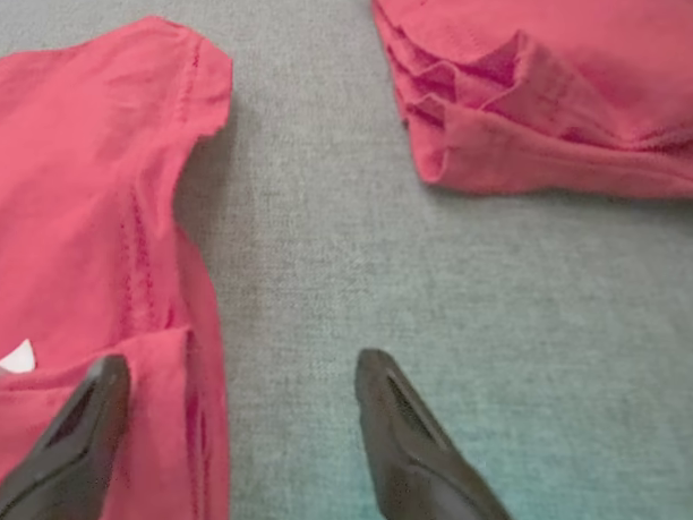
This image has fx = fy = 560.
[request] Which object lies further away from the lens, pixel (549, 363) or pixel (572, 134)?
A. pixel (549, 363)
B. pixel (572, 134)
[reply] B
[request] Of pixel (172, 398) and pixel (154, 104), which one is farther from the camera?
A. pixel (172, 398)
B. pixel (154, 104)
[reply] B
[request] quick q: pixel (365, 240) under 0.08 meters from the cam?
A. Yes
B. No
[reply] B
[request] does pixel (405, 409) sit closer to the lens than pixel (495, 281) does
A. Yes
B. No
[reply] A
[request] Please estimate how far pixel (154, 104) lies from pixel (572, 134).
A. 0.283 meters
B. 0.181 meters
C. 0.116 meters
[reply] C
